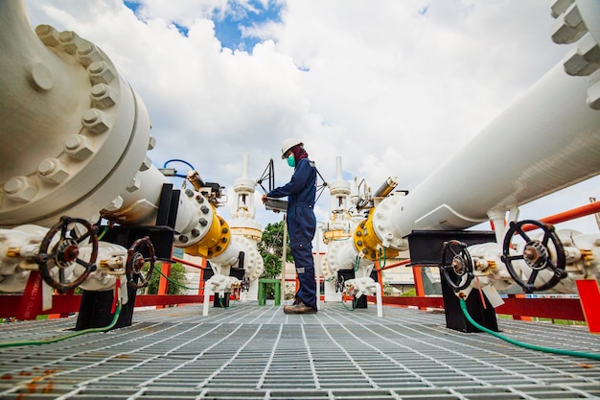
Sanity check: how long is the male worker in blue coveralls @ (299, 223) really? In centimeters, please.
About 178.4 centimeters, I think.
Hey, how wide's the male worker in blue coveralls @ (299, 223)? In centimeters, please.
I'd say 57.0 centimeters.
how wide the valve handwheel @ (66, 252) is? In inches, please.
My estimate is 13.2 inches.
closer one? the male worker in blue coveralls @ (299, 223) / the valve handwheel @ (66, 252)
The valve handwheel is nearer.
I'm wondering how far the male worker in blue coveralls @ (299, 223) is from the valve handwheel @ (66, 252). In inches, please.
Around 91.3 inches, point to point.
